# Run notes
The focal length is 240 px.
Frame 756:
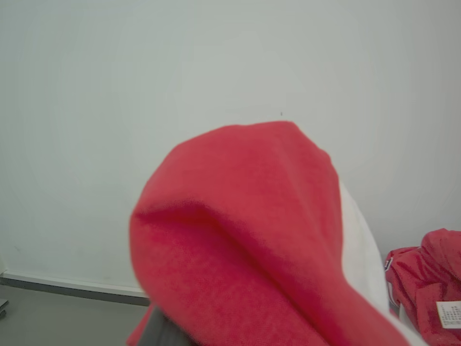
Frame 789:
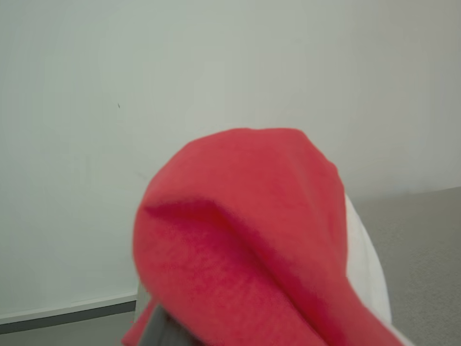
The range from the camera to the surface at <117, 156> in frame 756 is 60 centimetres.
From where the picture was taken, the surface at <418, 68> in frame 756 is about 46 centimetres away.
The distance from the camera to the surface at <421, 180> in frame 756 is 51 centimetres.
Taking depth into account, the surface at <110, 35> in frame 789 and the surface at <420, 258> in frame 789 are 68 centimetres apart.
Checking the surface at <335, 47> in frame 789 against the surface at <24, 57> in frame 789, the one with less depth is the surface at <24, 57> in frame 789.
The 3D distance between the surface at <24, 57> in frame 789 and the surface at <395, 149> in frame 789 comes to 95 centimetres.
